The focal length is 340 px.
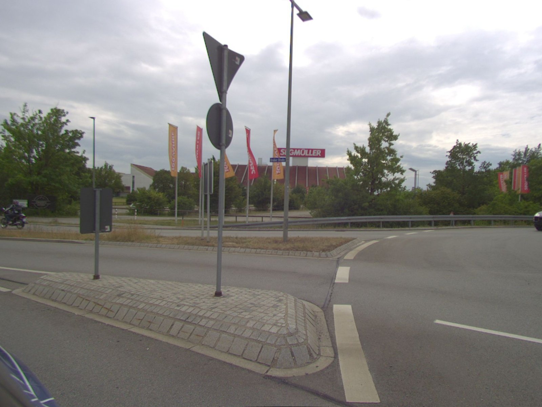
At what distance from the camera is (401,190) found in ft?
100

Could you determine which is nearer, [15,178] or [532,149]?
[15,178]

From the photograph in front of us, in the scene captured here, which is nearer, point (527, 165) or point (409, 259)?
point (409, 259)

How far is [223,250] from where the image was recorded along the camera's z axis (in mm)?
10275

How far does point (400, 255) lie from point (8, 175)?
35809mm

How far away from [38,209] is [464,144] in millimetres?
47147

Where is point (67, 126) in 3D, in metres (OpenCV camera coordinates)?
(-19.89, -7.39, 34.19)

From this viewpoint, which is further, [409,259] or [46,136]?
[46,136]

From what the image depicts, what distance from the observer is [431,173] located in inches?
1599

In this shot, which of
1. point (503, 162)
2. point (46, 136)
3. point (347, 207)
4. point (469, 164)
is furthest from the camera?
point (503, 162)

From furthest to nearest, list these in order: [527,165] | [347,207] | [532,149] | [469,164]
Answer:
[532,149] → [527,165] → [469,164] → [347,207]

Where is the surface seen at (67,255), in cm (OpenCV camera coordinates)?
(-606, 150, 1041)

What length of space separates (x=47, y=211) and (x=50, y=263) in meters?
28.3

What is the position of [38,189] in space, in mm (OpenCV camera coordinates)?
(-22177, -1341, 33466)

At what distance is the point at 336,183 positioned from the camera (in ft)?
95.9

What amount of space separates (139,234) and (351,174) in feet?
63.3

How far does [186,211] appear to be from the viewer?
43880 millimetres

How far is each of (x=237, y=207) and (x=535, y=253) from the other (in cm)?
5708

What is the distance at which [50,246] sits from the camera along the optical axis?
12.4 meters

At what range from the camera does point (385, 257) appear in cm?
912

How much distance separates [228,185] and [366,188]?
100 ft

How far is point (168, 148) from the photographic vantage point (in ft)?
89.5

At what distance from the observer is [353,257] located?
29.9 ft
